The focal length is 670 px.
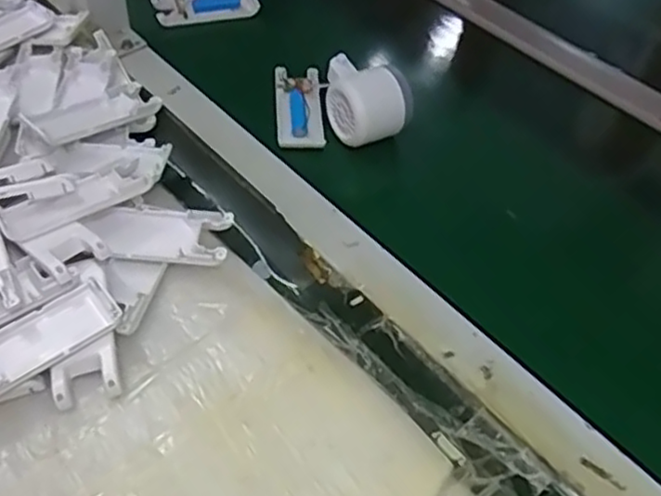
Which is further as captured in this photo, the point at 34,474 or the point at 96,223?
the point at 96,223

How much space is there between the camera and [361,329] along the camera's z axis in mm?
449

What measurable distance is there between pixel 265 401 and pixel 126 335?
9.9cm

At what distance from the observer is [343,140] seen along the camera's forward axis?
562 millimetres

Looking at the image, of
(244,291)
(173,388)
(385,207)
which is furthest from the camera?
(385,207)

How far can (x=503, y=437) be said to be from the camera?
0.41m

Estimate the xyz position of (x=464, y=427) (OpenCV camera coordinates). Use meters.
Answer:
(0.081, 0.109, 0.409)

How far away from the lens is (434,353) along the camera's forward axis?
445mm

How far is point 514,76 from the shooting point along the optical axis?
30.14 inches

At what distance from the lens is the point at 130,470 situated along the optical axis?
36.1 cm

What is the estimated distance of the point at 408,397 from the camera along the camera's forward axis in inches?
16.53

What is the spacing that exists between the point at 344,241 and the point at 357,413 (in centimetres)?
14.0

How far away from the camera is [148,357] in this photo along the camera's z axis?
1.345 ft

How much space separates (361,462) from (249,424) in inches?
2.65

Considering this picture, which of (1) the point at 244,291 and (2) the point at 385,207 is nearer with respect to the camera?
(1) the point at 244,291

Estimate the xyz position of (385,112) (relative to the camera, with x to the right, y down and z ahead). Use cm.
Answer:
(4.4, -10.8, 53.8)

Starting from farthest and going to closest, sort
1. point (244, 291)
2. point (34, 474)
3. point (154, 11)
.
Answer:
point (154, 11) > point (244, 291) > point (34, 474)

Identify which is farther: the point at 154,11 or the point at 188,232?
the point at 154,11

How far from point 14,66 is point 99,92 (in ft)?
0.29

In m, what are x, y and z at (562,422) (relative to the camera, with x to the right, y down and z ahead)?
(0.142, 0.107, 0.418)

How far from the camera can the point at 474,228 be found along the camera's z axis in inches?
33.89

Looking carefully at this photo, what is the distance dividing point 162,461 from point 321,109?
33.7 cm

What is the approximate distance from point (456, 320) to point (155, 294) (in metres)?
0.20
